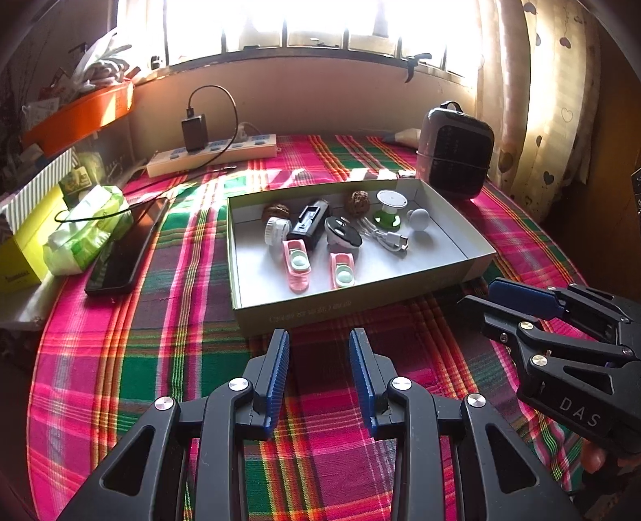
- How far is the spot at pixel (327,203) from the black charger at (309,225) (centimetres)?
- approx 4.1cm
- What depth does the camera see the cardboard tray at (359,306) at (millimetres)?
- Maybe 184mm.
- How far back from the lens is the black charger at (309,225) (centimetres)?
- Depth: 23.5cm.
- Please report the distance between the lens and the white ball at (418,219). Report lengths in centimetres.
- Close to 26.1cm.
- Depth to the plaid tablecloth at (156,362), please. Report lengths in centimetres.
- Maybe 15.0cm.
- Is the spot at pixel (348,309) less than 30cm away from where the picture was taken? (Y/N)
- Y
